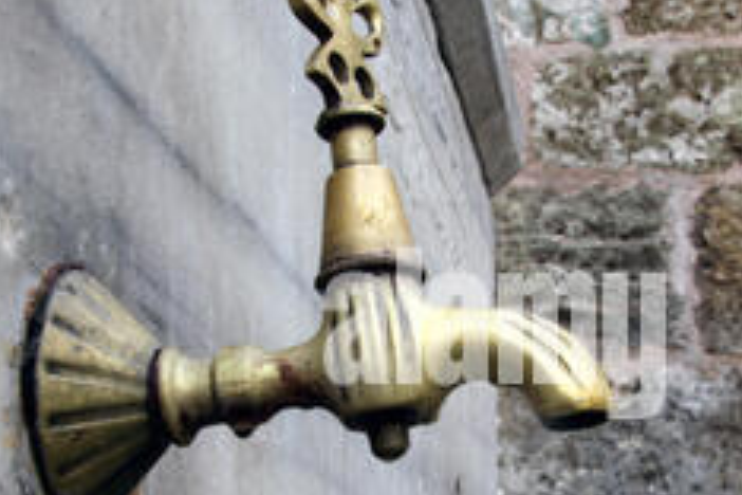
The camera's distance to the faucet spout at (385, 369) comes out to 21.7 inches.
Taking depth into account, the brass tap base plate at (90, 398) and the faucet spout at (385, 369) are 3.2 inches apart.
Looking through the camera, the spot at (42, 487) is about 21.1 inches away.
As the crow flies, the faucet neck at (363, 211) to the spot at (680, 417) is 42.3 inches.
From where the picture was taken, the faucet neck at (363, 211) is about 22.9 inches away.
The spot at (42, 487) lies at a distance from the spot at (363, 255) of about 4.5 inches.
